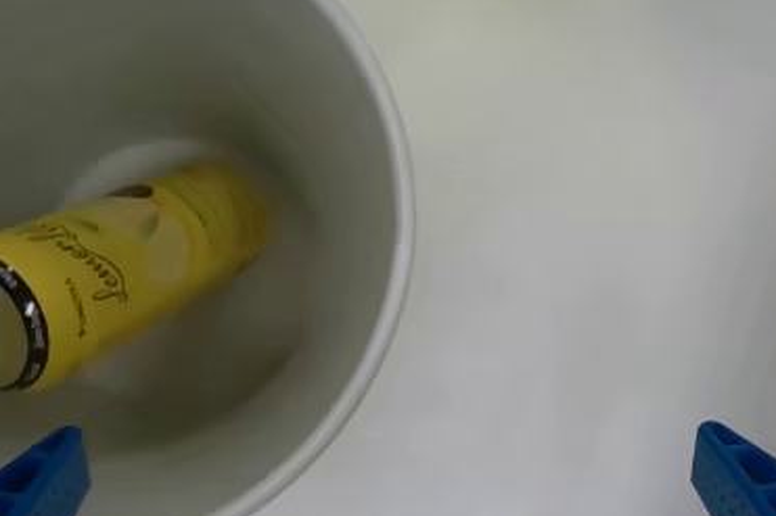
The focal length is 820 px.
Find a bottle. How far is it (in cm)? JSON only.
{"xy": [90, 276], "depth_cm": 32.0}
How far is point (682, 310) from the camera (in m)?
0.494
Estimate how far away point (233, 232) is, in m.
0.408
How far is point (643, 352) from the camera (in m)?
0.487
